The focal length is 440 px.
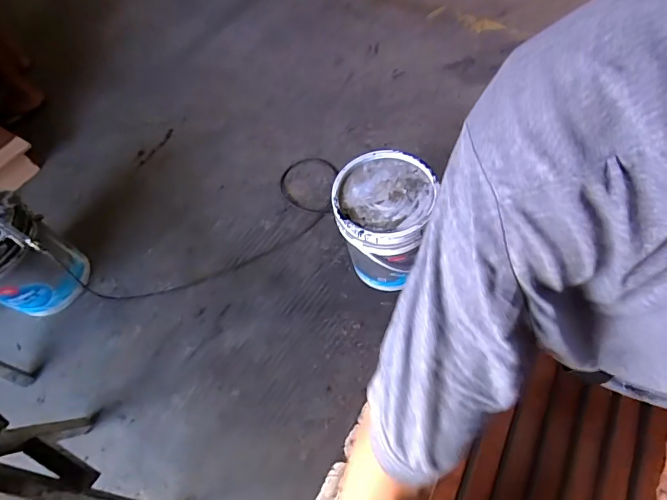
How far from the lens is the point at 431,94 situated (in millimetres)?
1900

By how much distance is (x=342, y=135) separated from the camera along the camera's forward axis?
75.53 inches

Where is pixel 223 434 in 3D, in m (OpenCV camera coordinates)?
(-0.327, 0.560, 1.357)

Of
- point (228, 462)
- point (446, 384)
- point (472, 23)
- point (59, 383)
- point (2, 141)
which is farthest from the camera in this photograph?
point (472, 23)

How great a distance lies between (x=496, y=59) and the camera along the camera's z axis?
1954 mm

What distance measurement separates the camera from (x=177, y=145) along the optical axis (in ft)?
6.530

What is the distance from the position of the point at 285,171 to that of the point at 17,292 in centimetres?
98.7

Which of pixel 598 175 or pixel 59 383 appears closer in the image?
pixel 598 175

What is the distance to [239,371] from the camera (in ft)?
4.688

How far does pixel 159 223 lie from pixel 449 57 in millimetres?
1470

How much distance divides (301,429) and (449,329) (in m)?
1.172

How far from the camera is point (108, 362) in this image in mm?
1533

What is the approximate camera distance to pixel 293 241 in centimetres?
165.2

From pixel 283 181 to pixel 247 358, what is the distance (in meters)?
0.737

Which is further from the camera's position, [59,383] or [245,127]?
[245,127]

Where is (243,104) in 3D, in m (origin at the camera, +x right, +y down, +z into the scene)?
(-0.417, -0.683, 2.097)

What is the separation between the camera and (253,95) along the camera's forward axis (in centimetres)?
212.3

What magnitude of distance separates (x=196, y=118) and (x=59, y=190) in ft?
2.054

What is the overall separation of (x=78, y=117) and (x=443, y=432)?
89.56 inches

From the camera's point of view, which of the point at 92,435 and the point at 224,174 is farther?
the point at 224,174

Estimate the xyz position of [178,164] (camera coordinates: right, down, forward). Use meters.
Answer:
(-0.663, -0.371, 1.960)

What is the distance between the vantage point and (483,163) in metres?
0.186

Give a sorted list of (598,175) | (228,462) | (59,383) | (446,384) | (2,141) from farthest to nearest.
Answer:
(2,141), (59,383), (228,462), (446,384), (598,175)
